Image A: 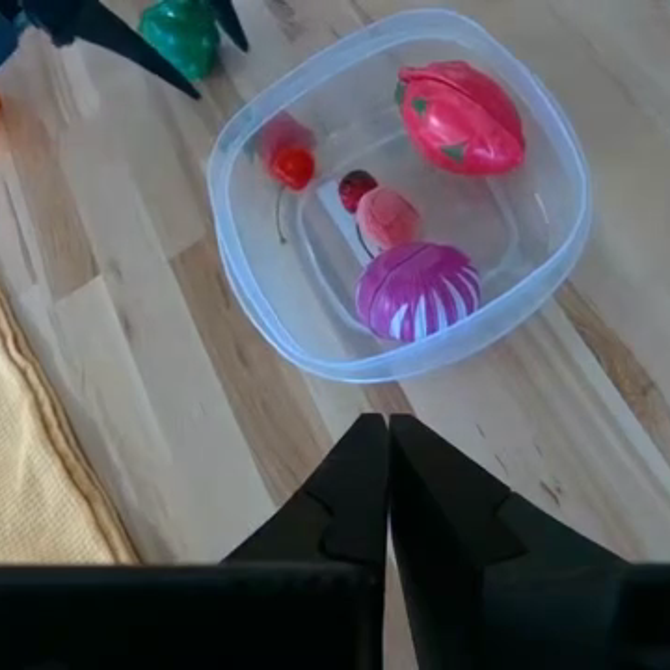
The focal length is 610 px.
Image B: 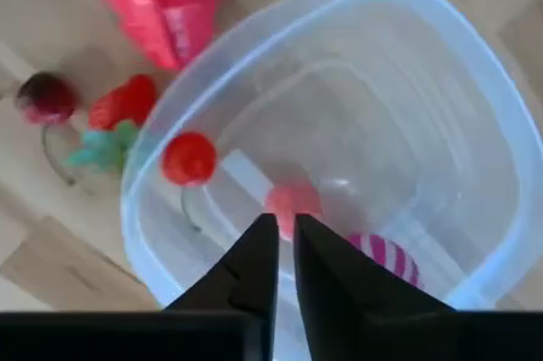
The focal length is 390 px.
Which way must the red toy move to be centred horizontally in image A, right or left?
Left.
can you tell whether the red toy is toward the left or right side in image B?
Left.
